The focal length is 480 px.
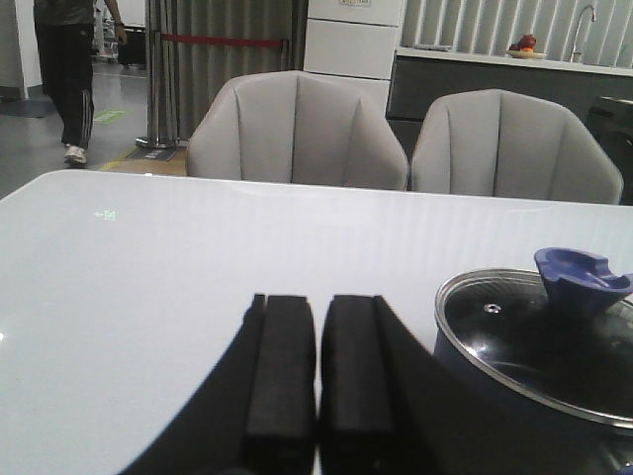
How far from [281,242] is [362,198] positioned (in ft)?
0.820

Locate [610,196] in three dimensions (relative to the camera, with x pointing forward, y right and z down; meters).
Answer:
(1.101, 0.660, -0.043)

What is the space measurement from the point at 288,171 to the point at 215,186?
14.68 inches

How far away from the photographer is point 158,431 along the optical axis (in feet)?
1.091

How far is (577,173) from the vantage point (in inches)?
44.92

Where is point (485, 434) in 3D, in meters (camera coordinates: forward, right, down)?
(0.068, 0.023, 0.031)

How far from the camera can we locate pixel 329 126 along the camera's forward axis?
3.795 ft

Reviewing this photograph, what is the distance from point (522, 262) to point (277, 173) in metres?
0.660

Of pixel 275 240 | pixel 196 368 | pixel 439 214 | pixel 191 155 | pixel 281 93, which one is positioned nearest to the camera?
pixel 196 368

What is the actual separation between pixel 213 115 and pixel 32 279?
65.2 cm

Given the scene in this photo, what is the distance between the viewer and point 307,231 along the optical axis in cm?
68.9

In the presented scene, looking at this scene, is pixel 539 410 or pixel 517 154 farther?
pixel 517 154

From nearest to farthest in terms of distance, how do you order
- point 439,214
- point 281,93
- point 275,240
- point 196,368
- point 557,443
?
point 557,443 < point 196,368 < point 275,240 < point 439,214 < point 281,93

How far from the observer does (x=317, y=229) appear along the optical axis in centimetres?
69.7

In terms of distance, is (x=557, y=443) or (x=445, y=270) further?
(x=445, y=270)

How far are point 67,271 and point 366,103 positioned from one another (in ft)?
2.648

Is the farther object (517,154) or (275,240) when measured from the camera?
(517,154)

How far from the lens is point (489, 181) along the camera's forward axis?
1.218m

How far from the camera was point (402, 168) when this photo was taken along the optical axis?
1.087 m

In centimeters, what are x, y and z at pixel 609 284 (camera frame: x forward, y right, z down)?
(30.8, 18.4, 4.3)

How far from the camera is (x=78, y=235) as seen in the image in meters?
0.613

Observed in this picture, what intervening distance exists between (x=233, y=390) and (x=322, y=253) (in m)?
0.544

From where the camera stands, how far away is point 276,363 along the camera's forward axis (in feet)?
0.284
